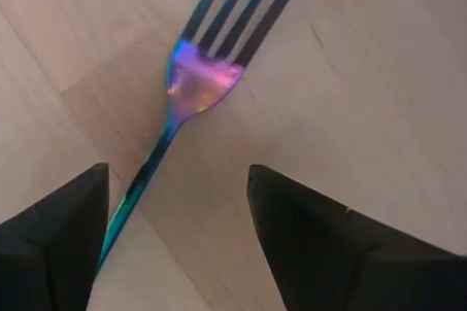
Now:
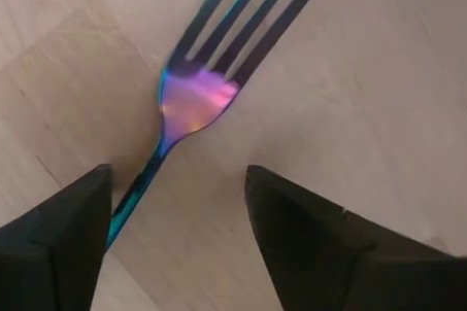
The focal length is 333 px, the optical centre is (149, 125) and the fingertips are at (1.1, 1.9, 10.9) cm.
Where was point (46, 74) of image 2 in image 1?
[120, 85]
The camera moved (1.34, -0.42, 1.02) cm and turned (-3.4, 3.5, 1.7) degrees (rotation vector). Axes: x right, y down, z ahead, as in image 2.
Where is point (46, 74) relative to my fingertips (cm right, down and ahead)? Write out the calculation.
Same point in image 1: (120, 85)
Lens distortion: small
Without the rotation = (120, 85) rotated by (3.4, -3.5, -1.7) degrees = (98, 66)
Shift in x = 98 - 46 = 52 px
Pixels from centre = 98 - 149 = -51 px
Depth = (focal length * move right - pixels from centre * move ahead) / shift = (333 * 1.34 - (-51) * 1.02) / 52 = (446.22 - (-52.02)) / 52 = 498.24 / 52 = 9.6 cm
Right of the camera = (x - centre x) * depth / focal length = (46 - 149) * 9.6 / 333 = -3.0 cm
Down from the camera = (y - centre y) * depth / focal length = (74 - 125) * 9.6 / 333 = -1.5 cm
Offset = (right, down, depth) - fingertips = (-3.0, -1.5, 9.6) - (1.1, 1.9, 10.9) = (-4.1, -3.4, -1.3) cm
Would the fingertips close on that exact spot? no
